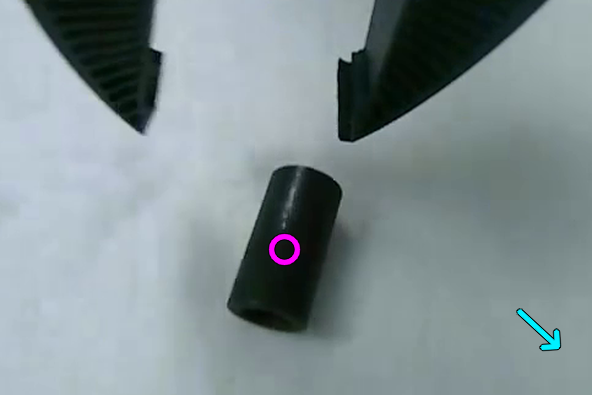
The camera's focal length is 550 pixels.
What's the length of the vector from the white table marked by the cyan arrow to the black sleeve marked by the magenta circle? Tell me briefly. Roughly 7.4 centimetres in a straight line.
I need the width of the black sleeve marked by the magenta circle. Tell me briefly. About 2.0 centimetres, judging by the image.
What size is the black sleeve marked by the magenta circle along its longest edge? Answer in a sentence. It's 4.2 centimetres long.
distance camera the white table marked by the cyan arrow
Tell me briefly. 14.2 centimetres or so.
